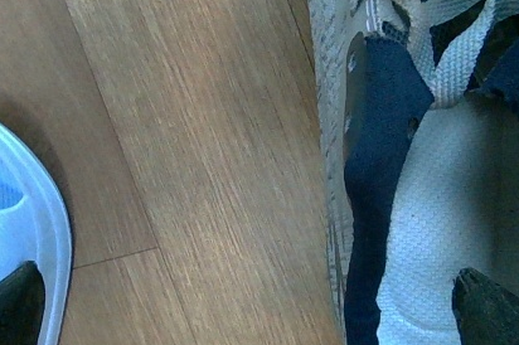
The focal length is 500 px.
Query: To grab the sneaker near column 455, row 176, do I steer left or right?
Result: Right
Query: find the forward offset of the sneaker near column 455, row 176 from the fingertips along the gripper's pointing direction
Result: 2.6 inches
